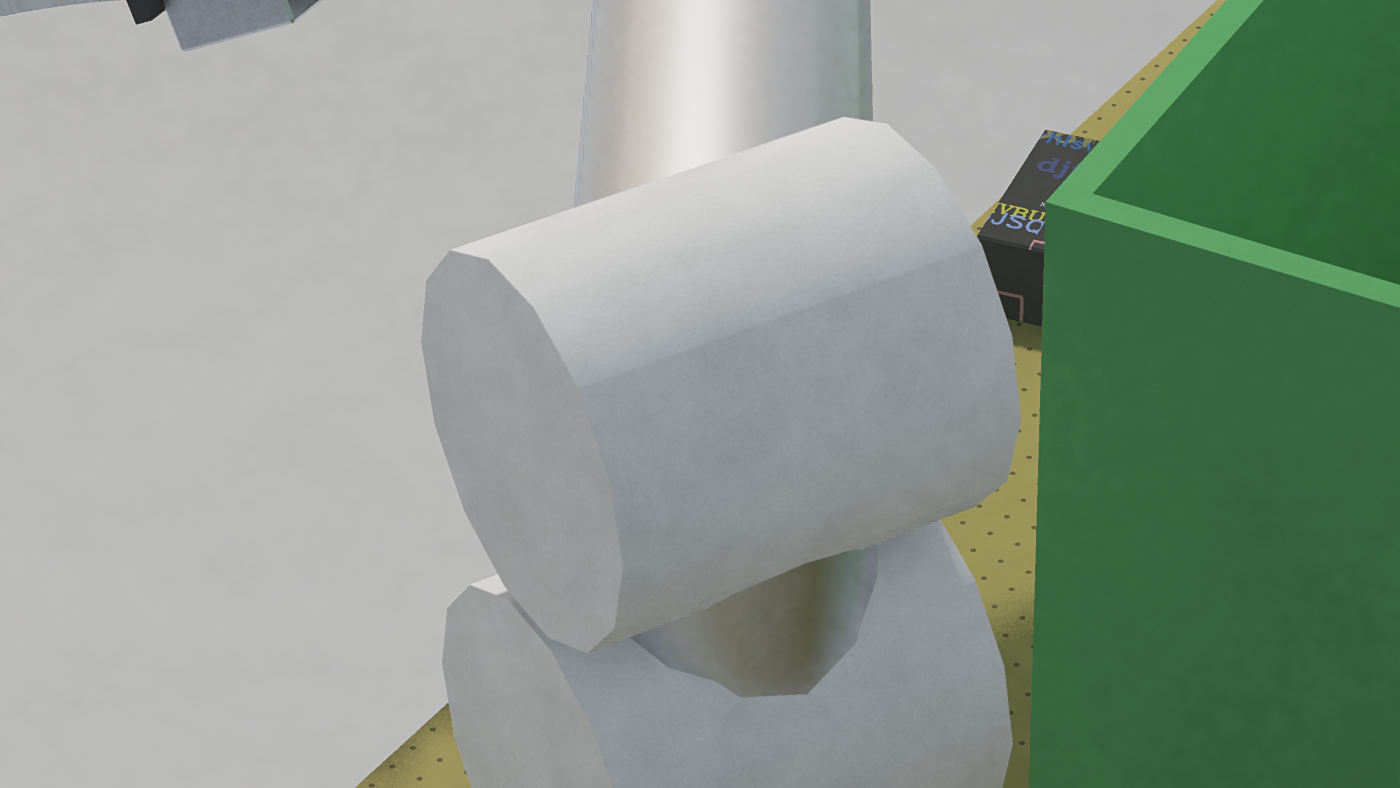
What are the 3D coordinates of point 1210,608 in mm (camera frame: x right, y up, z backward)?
(125, -52, -1201)

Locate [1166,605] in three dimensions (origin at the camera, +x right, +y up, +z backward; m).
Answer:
(0.115, -0.052, -1.208)

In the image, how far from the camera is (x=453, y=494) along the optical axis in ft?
8.829

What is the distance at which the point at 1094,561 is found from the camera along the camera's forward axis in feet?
3.977

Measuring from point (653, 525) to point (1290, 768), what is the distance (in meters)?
0.287

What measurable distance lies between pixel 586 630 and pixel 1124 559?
0.232 m

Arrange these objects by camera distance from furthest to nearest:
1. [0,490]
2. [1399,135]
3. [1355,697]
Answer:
[0,490]
[1399,135]
[1355,697]

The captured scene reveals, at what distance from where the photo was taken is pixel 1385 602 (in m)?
1.171

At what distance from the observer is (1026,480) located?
4.694 ft

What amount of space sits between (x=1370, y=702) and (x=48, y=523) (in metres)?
1.574

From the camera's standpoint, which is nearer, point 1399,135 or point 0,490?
point 1399,135

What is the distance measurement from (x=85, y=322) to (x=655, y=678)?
1.825 meters

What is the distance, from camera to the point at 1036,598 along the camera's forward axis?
1229 mm

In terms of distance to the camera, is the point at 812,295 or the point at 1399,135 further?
the point at 1399,135

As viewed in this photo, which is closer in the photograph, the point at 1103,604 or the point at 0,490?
the point at 1103,604

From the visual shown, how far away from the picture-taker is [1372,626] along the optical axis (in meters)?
1.177

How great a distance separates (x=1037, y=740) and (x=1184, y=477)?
0.105 meters

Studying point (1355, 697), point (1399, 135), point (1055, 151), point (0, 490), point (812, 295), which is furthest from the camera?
point (0, 490)

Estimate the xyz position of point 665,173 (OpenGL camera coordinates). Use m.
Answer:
(-0.007, 0.047, -1.048)

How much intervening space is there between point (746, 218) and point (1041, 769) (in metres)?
0.298

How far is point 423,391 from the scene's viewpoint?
2767 millimetres

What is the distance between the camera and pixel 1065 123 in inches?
117.04

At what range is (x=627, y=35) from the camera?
3.679ft
